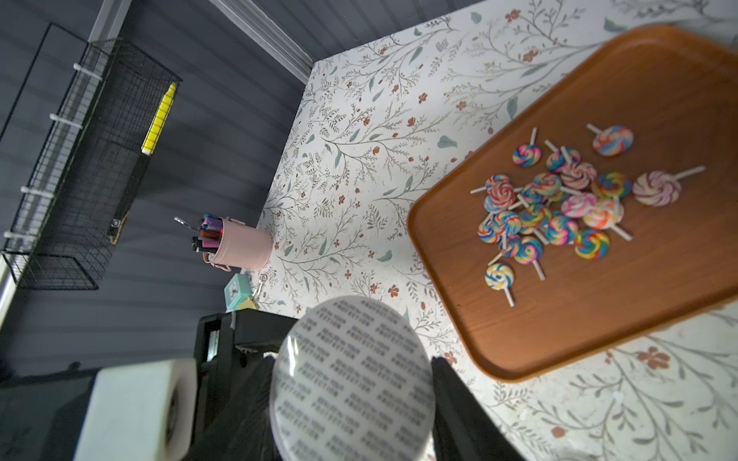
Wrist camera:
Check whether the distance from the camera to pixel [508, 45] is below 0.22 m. No
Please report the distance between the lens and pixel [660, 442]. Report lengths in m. Estimated at 0.188 m.
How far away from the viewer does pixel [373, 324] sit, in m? That's 0.081 m.
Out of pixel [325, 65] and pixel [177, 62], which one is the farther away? I'd go with pixel [325, 65].
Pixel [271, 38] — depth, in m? 0.650 m from the camera.
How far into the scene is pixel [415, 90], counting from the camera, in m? Roughly 0.430 m.
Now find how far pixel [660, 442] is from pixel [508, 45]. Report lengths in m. It comes to 0.399 m.
